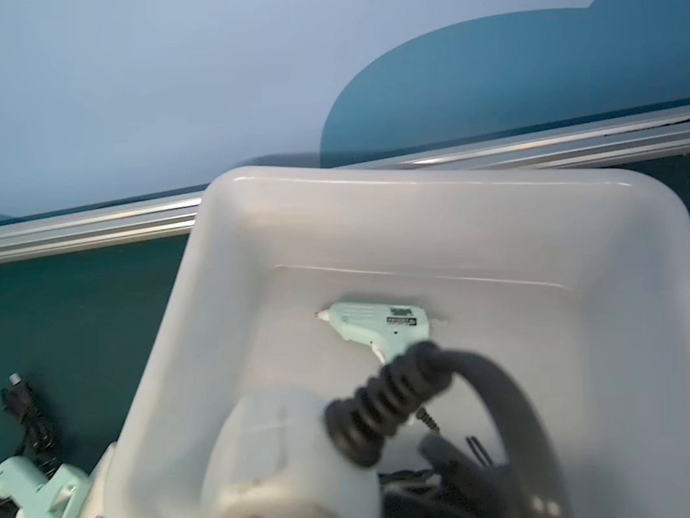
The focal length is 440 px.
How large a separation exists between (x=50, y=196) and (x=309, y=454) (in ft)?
1.79

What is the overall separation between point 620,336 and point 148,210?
18.48 inches

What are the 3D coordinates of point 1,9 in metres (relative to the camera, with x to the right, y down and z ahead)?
(-0.270, -0.182, 0.321)

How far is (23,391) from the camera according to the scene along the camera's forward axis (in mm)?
441

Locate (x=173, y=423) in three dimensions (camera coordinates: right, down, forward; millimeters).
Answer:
(-145, 129, 343)

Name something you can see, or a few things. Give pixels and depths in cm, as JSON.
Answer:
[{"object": "small mint gun", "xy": [376, 323], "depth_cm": 42.4}]

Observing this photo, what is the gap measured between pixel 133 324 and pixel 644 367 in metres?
0.49

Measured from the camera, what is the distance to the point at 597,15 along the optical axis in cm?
39.2

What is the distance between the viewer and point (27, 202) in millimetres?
485

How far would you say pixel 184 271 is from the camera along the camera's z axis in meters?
0.38

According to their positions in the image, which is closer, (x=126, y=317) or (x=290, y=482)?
(x=290, y=482)

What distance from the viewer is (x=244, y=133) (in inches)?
16.91

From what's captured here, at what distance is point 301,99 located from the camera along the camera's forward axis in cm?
40.7

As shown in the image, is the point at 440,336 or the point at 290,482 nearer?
the point at 290,482

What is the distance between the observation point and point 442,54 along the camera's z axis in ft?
1.28

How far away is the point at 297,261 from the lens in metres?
0.47

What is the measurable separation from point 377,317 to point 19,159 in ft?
1.35

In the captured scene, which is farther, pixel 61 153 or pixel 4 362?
pixel 4 362
